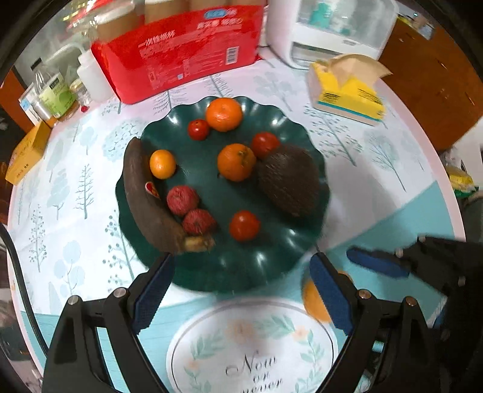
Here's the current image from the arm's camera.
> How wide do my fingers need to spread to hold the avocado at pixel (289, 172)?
64 millimetres
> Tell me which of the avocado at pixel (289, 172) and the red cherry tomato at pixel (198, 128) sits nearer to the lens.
the avocado
